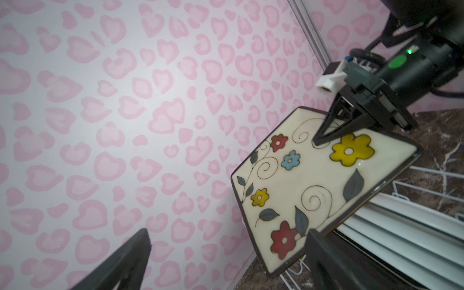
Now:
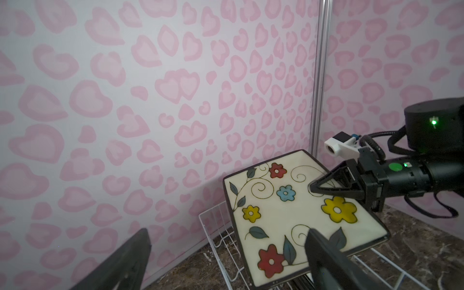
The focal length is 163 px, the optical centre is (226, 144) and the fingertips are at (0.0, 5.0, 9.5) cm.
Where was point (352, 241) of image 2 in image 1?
[371, 179]
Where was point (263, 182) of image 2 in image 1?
[267, 160]
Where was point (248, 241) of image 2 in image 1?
[259, 227]
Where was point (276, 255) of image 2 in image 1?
[289, 231]
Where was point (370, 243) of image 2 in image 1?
[395, 171]
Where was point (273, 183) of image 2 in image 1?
[277, 156]
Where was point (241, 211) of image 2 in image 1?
[250, 199]
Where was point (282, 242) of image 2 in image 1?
[293, 215]
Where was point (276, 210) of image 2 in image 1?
[283, 182]
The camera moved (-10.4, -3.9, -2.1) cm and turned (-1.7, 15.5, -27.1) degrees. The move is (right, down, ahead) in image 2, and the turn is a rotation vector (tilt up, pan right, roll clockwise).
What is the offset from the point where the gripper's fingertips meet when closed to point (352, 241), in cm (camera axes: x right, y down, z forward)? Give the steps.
In image 1: (371, 179)
Lens distortion: small
Corrected for the turn = (371, 179) rotated by (1.7, -15.5, 27.1) degrees = (282, 212)
Parallax in x = 282 − 352 = -70 px
Pixels from centre = 282 − 226 = 56 px
Depth = (focal length × move right − pixels from centre × move ahead) / parallax = (163 × (-10.4) − 56 × (-2.1)) / (-70) = (-1695.2 − (-117.6)) / (-70) = -1577.6 / (-70) = 22.5 cm
Right of the camera ≈ 17.4 cm
Down from the camera ≈ 12.6 cm
From the fingertips = (right, down, depth) − fingertips = (17.4, 12.6, 22.5) − (0.0, 5.0, 9.5) = (17.4, 7.6, 13.0) cm
Would closing now pinch that exact spot? no
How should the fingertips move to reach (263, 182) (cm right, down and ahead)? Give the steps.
In image 1: (267, 160)
Lens distortion: small
Corrected for the turn = (267, 160) rotated by (1.7, -15.5, 27.1) degrees = (213, 161)
Parallax in x = 213 − 263 = -50 px
Pixels from centre = 213 − 226 = -13 px
Depth = (focal length × move right − pixels from centre × move ahead) / parallax = (163 × (-10.4) − (-13) × (-2.1)) / (-50) = (-1695.2 − 27.3) / (-50) = -1722.5 / (-50) = 34.5 cm
Right of the camera ≈ 7.8 cm
Down from the camera ≈ 7.5 cm
From the fingertips = (right, down, depth) − fingertips = (7.8, 7.5, 34.5) − (0.0, 5.0, 9.5) = (7.8, 2.5, 25.0) cm
Would closing now pinch that exact spot? no
